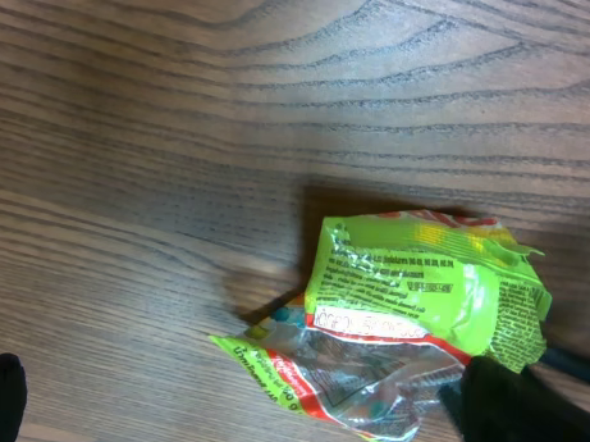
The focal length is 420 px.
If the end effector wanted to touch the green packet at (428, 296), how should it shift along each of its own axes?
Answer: 75 mm to the right, 22 mm down, 64 mm forward
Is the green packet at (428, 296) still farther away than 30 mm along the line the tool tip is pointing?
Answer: yes
